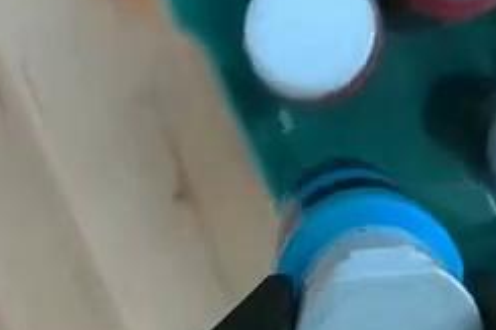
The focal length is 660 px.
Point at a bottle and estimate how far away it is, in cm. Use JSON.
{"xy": [389, 322], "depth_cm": 9.1}
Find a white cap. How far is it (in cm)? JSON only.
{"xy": [314, 17], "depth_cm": 13.5}
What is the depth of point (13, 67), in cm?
23.5
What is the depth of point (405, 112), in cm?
23.8
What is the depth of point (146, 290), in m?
0.25
